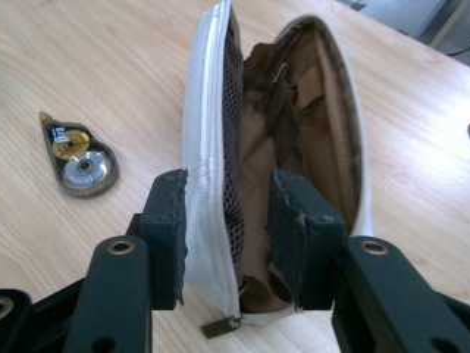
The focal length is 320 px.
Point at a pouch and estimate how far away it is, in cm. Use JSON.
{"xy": [275, 130], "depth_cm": 27.3}
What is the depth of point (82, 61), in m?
0.340
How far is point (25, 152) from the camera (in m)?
0.279
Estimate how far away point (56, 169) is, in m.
0.260
